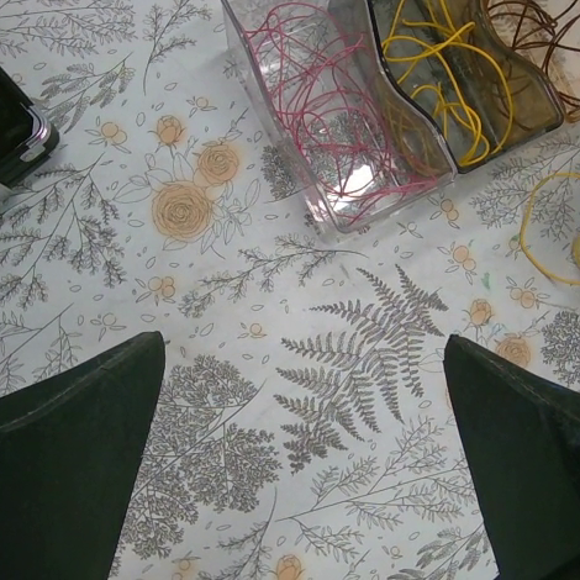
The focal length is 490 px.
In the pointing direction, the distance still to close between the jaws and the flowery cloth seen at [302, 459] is 0.04 m.
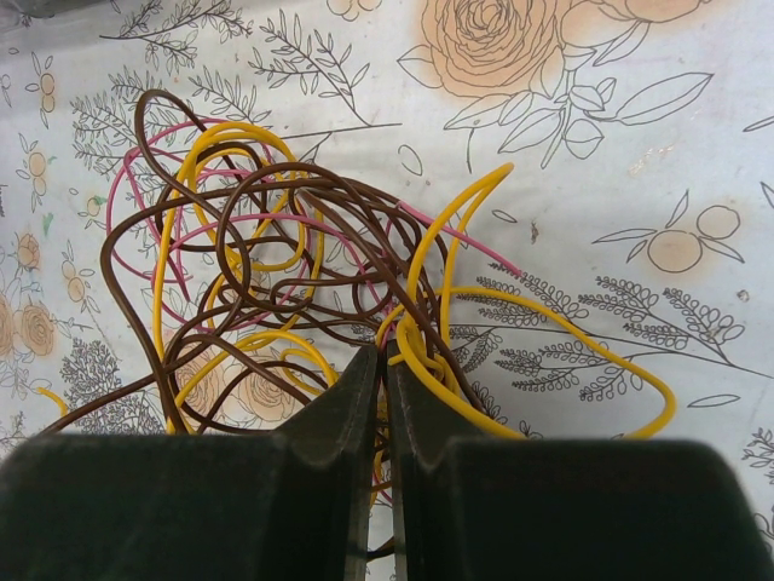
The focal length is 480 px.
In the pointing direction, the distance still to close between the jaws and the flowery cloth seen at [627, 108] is 0.03 m.
